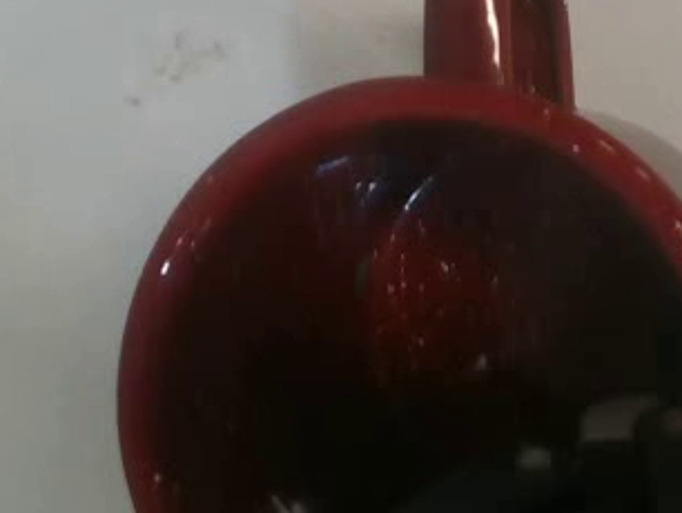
**Question:** Is it the red mug at x=413, y=291 or the point at x=105, y=500 that's closer to the camera?
**Answer:** The red mug at x=413, y=291.

**Question:** Can you tell me which is farther away, the point at x=32, y=393 or the point at x=498, y=279?
**Answer:** The point at x=32, y=393.

**Question:** Give the depth of the point at x=94, y=97 relative to the camera.
**Answer:** 32.7 cm.

**Question:** Please determine how far apart the red mug at x=413, y=291 and the point at x=94, y=97 are.
**Answer:** 13.0 cm.

**Question:** Give the depth of the point at x=88, y=253 relative to the camera.
**Answer:** 32.8 cm.

**Question:** Range to the point at x=148, y=117?
**Answer:** 32.3 cm.

**Question:** Quick sanity check: the point at x=1, y=246 more than 60 cm out from the camera?
**Answer:** No.

